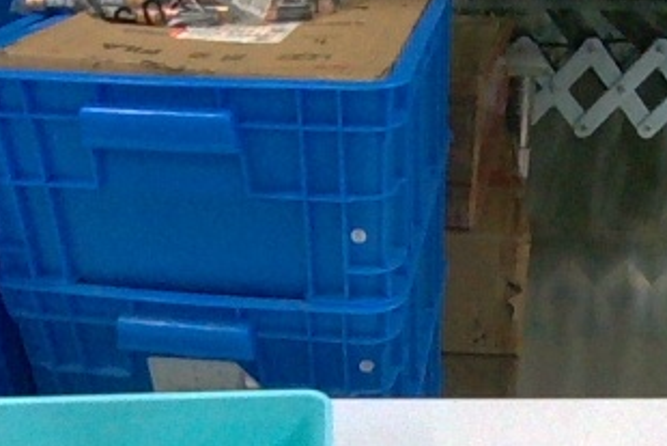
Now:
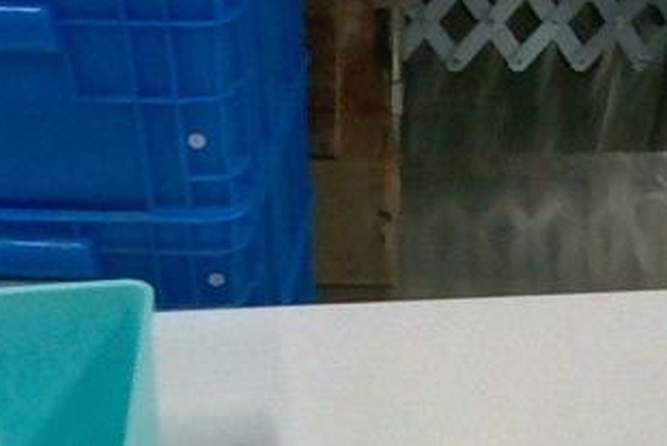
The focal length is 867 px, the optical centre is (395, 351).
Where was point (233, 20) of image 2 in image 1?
[401, 124]
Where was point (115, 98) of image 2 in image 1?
[285, 194]
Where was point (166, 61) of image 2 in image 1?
[336, 162]
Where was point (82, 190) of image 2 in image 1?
[246, 277]
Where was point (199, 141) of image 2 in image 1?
[360, 236]
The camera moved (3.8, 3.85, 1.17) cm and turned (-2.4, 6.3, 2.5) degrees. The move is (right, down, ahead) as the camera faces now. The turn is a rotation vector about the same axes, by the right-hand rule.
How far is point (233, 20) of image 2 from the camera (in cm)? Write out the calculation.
Match in image 1: (401, 124)
Lens distortion: small
With the camera's turn undone = (401, 124) rotated by (2.4, -6.3, -2.5) degrees = (294, 85)
Parallax in y = 85 - 20 = 65 px
Pixels from centre = 85 - 351 = -266 px
Depth = (focal length · move down - pixels from centre · move ahead) / parallax = (867 · 3.85 - (-266) · 1.17) / 65 = (3337.95 - (-311.22)) / 65 = 3649.17 / 65 = 56.1 cm
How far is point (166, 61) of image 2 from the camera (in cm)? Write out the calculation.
Match in image 1: (336, 162)
Lens distortion: small
With the camera's turn undone = (336, 162) rotated by (2.4, -6.3, -2.5) degrees = (229, 126)
Parallax in y = 126 - 61 = 65 px
Pixels from centre = 126 - 351 = -225 px
Depth = (focal length · move down - pixels from centre · move ahead) / parallax = (867 · 3.85 - (-225) · 1.17) / 65 = (3337.95 - (-263.25)) / 65 = 3601.2 / 65 = 55.4 cm
